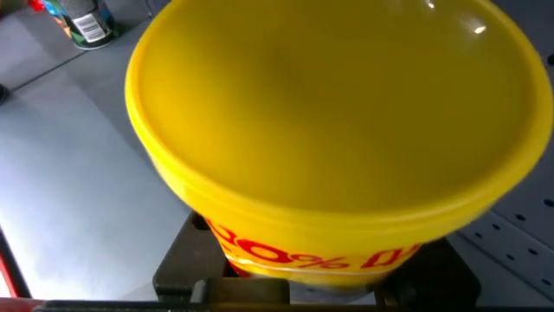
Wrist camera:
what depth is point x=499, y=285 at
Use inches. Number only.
8.5

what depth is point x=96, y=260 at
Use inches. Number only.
9.7

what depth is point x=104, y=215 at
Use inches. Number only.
10.6

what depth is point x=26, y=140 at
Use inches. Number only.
12.7

